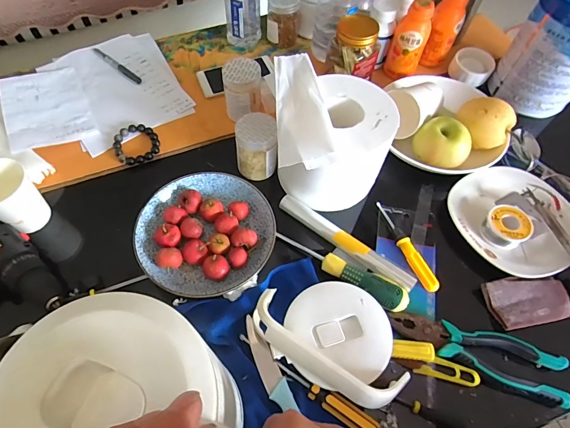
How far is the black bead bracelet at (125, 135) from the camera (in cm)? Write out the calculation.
Endpoints: (112, 145), (160, 145)
Actual size ≈ 7.7 cm
Size in the image = 160 − 112 = 48 px
Focal length ≈ 370 px
Distance from the camera = focal length × actual size ÷ size in the image = 370 × 7.7 ÷ 48 = 59.4 cm
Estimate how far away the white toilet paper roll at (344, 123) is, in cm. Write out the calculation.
Endpoints: (309, 56), (310, 208)
Actual size ≈ 21.0 cm
Size in the image = √((310 − 309)² + (208 − 56)²) = 152 px
Distance from the camera = focal length × actual size ÷ size in the image = 370 × 21.0 ÷ 152 = 51.1 cm
